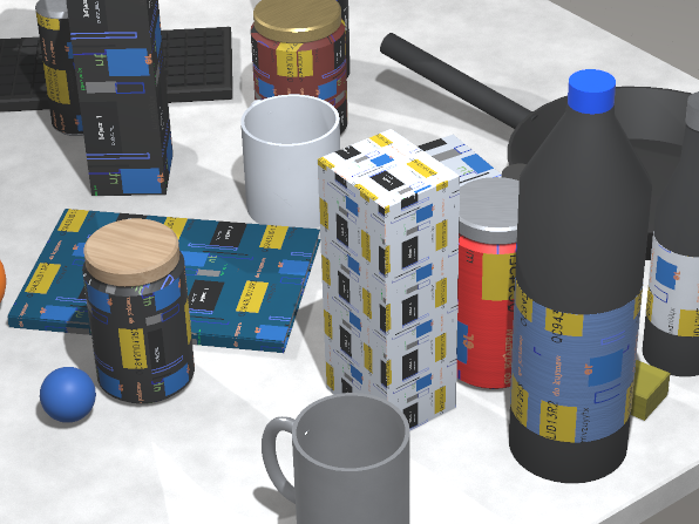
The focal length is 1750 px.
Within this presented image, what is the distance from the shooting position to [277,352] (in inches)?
55.28

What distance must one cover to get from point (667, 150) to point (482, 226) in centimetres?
41.3

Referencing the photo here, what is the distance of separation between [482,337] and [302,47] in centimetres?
38.8

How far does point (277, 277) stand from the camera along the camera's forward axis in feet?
4.81

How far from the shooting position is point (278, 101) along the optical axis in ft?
5.11

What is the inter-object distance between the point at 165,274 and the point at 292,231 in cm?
24.4

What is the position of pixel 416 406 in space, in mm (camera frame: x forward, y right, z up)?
(1314, 51, -108)

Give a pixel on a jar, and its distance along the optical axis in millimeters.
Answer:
[300, 48], 1584 millimeters

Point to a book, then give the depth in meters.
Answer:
(222, 271), 1.476 meters

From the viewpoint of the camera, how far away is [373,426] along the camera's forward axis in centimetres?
120.0

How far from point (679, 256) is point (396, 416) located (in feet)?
0.89

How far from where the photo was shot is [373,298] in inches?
49.17

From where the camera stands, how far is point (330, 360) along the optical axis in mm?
1343

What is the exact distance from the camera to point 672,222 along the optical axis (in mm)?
1295

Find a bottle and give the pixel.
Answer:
(692, 247)

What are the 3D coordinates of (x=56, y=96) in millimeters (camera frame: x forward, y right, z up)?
(1654, -278, 157)

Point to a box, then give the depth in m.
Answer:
(391, 274), 1.226 m

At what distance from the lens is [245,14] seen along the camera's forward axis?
1.87m
